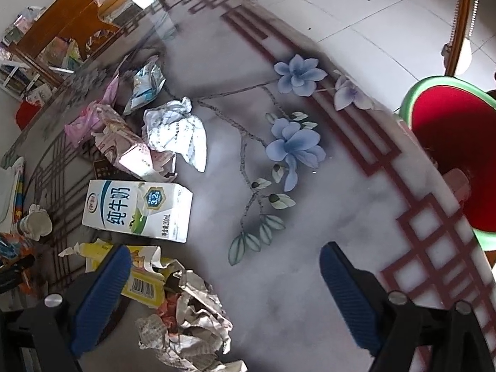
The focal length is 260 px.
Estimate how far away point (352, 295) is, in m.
0.077
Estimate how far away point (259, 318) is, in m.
0.192
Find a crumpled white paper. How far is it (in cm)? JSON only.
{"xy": [177, 132], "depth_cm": 25.3}
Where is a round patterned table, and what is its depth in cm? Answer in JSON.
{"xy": [312, 247], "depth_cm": 19.8}
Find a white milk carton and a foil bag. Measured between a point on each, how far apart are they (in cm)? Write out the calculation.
White milk carton: at (139, 209), depth ~ 23.1 cm
Foil bag: at (145, 84), depth ~ 33.0 cm
Gap across the image ~ 15.7 cm
Depth gap = 33.0 - 23.1 = 9.9 cm
Total distance = sqrt(gap across the image**2 + depth gap**2) = sqrt(15.7**2 + 9.9**2) = 18.6 cm
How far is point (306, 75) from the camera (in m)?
0.264
